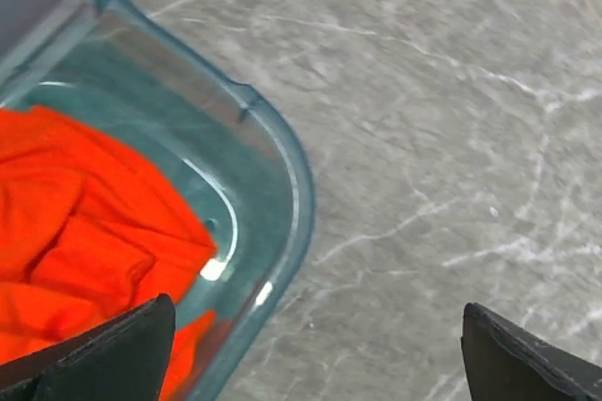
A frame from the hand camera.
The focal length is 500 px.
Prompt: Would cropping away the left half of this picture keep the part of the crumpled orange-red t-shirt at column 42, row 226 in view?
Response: no

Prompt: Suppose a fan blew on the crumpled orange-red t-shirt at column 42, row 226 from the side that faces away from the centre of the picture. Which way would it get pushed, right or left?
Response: right

